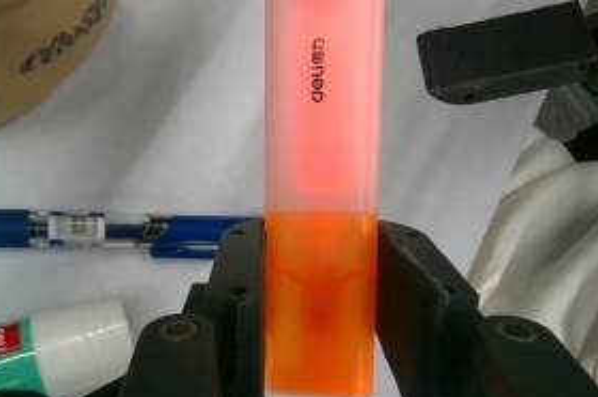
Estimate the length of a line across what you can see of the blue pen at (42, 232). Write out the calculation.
Real size ≈ 1.1 cm
Endpoints: (42, 247), (43, 213)
Size in pixels = √((43 - 42)² + (247 - 213)²) = 34 px
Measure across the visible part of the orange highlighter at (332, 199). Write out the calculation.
Real size ≈ 2.2 cm
Endpoints: (265, 199), (376, 199)
Size in pixels = 376 - 265 = 111 px
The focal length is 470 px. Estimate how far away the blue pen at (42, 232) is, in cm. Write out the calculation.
Depth = focal length · real size / size in pixels = 470 · 1.1 / 34 = 15.2 cm
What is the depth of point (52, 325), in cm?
13.1
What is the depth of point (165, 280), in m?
0.164
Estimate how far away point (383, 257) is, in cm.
9.4
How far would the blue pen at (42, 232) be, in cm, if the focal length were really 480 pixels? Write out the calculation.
Depth = focal length · real size / size in pixels = 480 · 1.1 / 34 = 15.5 cm
